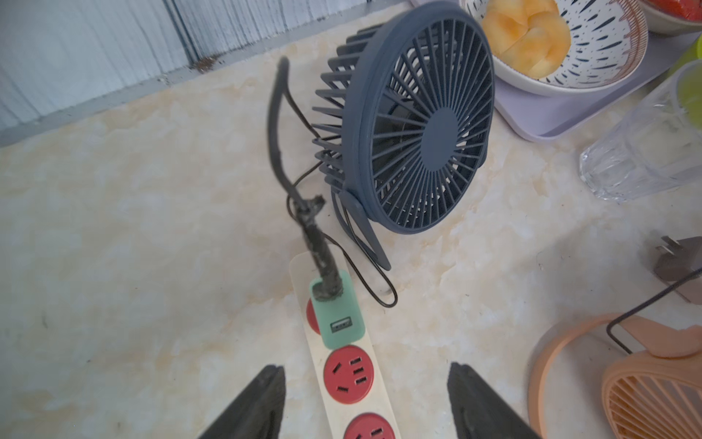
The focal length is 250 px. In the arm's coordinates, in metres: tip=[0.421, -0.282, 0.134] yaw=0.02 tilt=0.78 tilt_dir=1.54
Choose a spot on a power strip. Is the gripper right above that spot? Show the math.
Power strip: at (362, 418)
Where the gripper would land: (352, 344)
Offset right in the picture ≈ 0.007 m
Offset up in the picture ≈ -0.049 m
Picture right, in the arm's axes = (cos(yaw), sin(yaw)) = (cos(0.02), sin(0.02)) = (1.000, 0.020)
Picture up, in the arm's axes = (-sin(yaw), cos(yaw)) = (-0.020, 1.000)
Move = offset right × picture right + offset up × picture up = 0.007 × (1.000, 0.020) + (-0.049) × (-0.020, 1.000) = (0.008, -0.049) m
New position = tip + move = (0.421, -0.282) + (0.008, -0.049) = (0.429, -0.331) m
Length of the move = √(0.008² + (-0.049)²) = 0.050 m
Lined up (within 0.02 m)? 0.050 ≥ 0.02, so no
